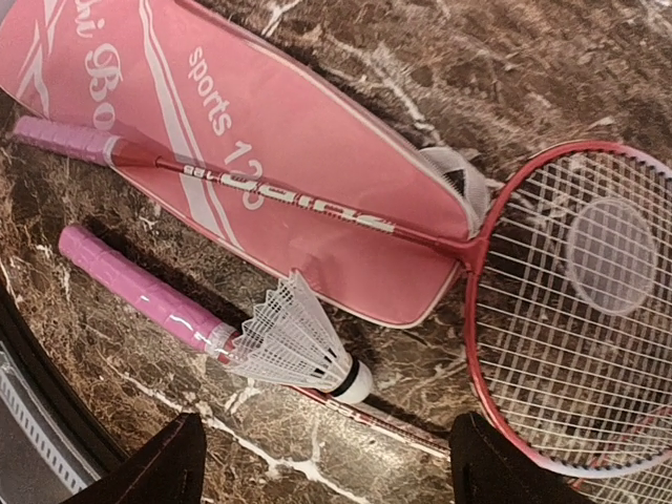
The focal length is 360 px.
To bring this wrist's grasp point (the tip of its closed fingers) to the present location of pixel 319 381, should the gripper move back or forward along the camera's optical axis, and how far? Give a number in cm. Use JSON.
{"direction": "forward", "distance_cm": 8.6}

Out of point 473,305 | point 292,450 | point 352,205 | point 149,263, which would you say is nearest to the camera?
point 473,305

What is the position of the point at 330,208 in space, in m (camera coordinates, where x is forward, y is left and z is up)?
(0.192, -0.002, 0.024)

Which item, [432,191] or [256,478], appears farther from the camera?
[256,478]

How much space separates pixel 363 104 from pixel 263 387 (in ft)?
0.636

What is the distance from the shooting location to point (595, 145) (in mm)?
169

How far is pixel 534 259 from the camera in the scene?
0.627 ft

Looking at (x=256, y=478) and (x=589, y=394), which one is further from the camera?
(x=256, y=478)

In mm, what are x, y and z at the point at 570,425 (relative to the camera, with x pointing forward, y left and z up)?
(179, -160, -113)

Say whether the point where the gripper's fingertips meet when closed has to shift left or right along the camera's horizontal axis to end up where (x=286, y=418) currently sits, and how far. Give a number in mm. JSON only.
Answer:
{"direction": "left", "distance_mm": 27}

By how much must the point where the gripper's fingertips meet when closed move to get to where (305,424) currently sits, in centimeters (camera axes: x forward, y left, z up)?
(12.0, 1.4, -5.9)

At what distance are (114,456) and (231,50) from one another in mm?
340

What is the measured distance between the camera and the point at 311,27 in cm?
22.7

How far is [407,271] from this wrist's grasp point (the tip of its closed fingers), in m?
0.111

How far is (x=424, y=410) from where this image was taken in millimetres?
200

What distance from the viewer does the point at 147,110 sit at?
0.781 feet

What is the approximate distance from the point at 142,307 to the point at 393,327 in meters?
0.161

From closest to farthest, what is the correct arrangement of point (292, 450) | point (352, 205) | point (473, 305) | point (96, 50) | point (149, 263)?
point (473, 305), point (352, 205), point (292, 450), point (149, 263), point (96, 50)

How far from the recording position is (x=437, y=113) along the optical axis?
0.679 feet

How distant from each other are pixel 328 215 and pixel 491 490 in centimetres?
15.2

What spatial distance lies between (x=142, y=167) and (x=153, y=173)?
1.1cm

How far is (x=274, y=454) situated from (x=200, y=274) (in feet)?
0.436

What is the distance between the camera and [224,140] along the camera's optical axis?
213 mm

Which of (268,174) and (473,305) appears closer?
(473,305)

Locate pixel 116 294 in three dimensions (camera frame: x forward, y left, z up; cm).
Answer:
(24.8, 16.5, -3.3)

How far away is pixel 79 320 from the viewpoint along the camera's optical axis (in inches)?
10.07

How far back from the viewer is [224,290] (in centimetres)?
22.9
